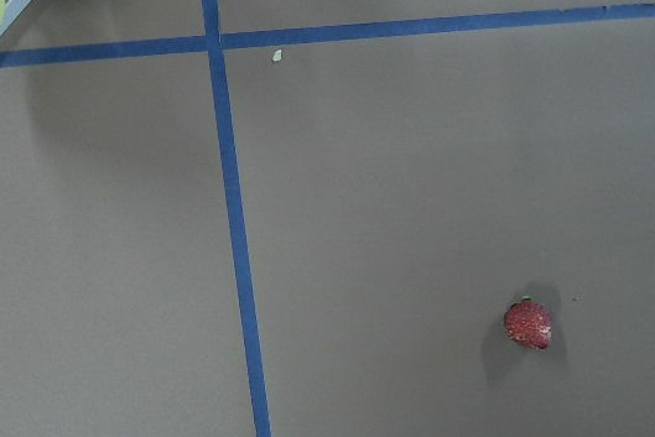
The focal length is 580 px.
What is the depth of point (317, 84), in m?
0.376
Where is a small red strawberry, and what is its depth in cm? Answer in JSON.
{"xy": [528, 321], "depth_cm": 36.9}
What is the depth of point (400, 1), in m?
0.380
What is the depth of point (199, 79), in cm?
36.7
